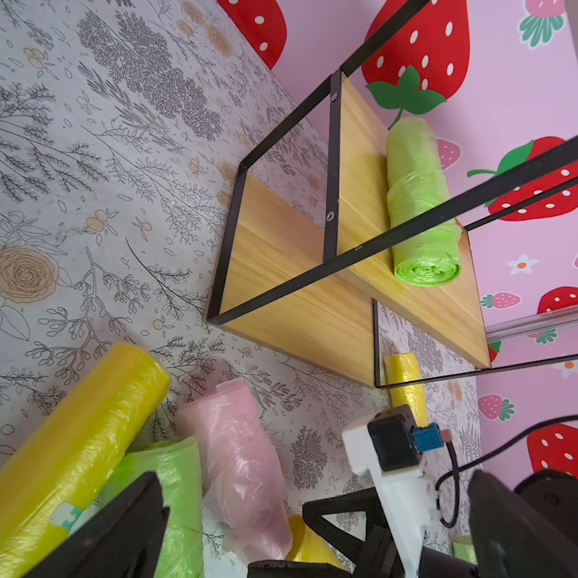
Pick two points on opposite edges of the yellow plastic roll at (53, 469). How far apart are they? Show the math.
True size ≈ 5.1 cm
Endpoints: (25, 443), (90, 504)
Size in pixels = √((90 − 25)² + (504 − 443)²) = 89 px
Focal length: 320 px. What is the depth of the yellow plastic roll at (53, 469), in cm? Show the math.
Depth = focal length × true size ÷ size in pixels = 320 × 5.1 ÷ 89 = 18.3 cm
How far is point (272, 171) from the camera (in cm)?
46.0
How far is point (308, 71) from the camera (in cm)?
53.1
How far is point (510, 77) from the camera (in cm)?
49.9
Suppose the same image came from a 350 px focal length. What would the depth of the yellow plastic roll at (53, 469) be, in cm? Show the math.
Depth = focal length × true size ÷ size in pixels = 350 × 5.1 ÷ 89 = 20.1 cm
